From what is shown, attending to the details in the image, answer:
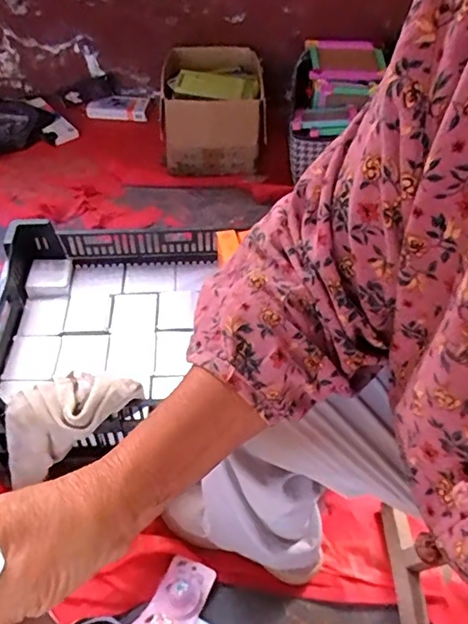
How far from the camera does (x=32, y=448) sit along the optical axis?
699mm

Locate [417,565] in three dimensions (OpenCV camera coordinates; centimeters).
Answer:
(24.3, 33.6, 68.7)

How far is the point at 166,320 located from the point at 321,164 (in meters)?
0.60

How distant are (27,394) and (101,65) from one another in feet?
4.08

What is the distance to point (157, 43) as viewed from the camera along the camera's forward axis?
5.058ft

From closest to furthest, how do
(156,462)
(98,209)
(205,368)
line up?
(156,462), (205,368), (98,209)

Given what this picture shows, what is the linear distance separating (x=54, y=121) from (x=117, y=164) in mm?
255

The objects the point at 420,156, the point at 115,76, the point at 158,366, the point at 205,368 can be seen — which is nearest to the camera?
the point at 420,156

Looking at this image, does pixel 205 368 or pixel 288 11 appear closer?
pixel 205 368

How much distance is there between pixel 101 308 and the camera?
92.2 cm

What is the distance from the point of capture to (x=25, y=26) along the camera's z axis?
1.50 metres

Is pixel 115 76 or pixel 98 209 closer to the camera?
pixel 98 209

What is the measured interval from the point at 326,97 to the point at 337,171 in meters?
1.19

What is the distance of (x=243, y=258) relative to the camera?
15.51 inches

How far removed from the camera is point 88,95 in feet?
5.26

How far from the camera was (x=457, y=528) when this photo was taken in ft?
0.91

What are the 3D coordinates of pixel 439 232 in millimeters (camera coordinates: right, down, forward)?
(101, -39, 255)

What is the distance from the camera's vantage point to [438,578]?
70.9 cm

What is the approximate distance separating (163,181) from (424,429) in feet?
3.88

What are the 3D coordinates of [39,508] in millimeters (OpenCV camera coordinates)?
(-89, 89, 236)

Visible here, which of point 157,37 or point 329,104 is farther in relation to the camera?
point 157,37

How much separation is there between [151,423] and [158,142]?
1312 mm

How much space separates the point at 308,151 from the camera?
3.972 ft
